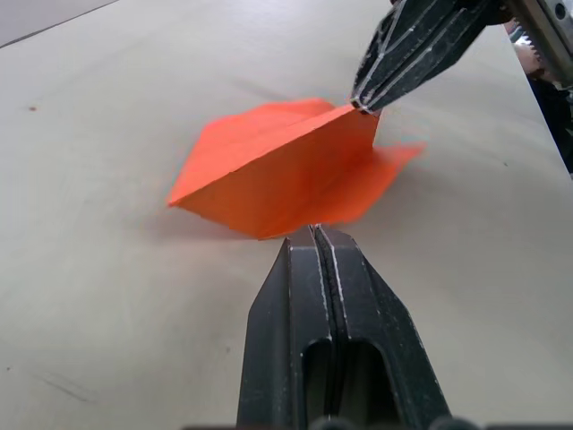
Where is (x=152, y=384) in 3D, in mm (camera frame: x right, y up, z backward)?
(-42, -54, -110)

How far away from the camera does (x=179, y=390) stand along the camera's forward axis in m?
0.110

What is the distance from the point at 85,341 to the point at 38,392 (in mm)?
18

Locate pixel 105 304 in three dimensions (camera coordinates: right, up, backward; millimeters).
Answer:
(-65, -32, -125)

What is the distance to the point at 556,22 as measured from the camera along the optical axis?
132mm

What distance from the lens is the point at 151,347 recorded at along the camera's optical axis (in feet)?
0.384

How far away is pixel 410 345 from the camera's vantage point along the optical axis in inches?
2.38

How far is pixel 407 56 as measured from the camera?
0.422 ft

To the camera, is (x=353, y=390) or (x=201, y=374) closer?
(x=353, y=390)

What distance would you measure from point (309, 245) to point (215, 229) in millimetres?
80

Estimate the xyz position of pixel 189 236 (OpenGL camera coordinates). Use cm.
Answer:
(-4.0, -0.9, -14.6)

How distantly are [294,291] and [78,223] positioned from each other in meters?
0.121

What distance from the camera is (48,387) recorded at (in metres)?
0.105

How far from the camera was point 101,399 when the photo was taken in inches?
4.14

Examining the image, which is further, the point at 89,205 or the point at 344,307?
the point at 89,205

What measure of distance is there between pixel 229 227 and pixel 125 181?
0.199ft

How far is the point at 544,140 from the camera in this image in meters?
0.283

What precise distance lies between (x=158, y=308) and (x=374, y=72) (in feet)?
0.383

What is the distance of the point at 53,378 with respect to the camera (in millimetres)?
107

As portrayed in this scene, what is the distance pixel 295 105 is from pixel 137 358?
0.459ft

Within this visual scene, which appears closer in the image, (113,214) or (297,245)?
(297,245)
